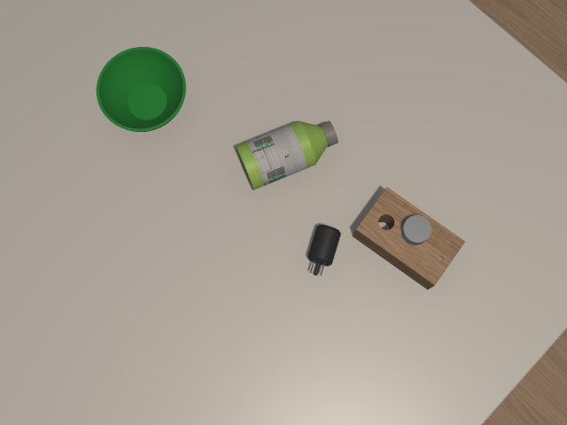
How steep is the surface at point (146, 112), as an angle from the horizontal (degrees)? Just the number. 0
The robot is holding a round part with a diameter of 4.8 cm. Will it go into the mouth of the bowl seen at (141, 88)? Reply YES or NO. YES.
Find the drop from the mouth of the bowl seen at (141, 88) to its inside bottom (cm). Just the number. 4.5
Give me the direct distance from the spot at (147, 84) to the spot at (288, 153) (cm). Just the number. 22.0
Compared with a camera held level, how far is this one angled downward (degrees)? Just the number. 78
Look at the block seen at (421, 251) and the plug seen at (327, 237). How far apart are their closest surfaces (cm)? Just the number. 1.6
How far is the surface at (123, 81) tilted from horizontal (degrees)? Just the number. 54
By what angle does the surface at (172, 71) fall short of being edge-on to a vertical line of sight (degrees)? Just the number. 26
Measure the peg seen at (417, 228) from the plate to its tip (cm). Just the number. 2.0
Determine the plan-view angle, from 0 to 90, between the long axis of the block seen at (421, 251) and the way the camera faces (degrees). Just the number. 54
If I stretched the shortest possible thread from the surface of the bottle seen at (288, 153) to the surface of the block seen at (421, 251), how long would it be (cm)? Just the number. 8.3
